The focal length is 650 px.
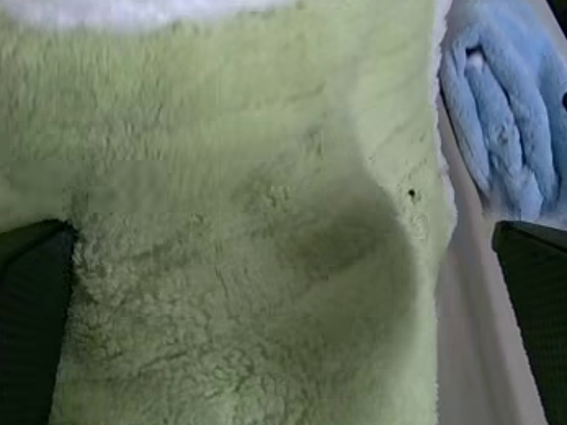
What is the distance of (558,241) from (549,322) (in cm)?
1.1

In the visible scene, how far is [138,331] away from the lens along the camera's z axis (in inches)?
3.61

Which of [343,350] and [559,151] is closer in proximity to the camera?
[343,350]

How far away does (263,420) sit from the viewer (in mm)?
93

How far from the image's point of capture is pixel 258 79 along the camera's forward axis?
3.87 inches

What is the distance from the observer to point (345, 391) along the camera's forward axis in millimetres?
102

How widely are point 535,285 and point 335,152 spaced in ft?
0.13

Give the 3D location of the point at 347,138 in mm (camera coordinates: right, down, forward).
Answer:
(11, -14, 118)

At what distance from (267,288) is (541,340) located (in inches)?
1.54

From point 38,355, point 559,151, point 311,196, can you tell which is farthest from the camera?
point 559,151

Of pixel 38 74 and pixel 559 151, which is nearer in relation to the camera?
pixel 38 74

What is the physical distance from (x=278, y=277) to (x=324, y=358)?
1.4 cm

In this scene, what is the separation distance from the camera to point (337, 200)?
0.11 meters

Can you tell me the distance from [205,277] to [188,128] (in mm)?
22

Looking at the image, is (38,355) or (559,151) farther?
(559,151)

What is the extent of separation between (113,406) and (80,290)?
0.68 inches

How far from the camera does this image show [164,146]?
0.09 metres

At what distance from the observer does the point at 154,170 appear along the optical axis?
91 millimetres

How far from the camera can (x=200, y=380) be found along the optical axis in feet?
0.30

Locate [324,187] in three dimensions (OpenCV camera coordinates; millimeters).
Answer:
(7, -4, 112)

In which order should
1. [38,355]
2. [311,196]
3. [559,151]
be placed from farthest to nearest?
[559,151], [311,196], [38,355]

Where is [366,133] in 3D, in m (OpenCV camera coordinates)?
(0.016, -0.015, 0.125)

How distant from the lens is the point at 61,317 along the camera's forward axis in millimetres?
83
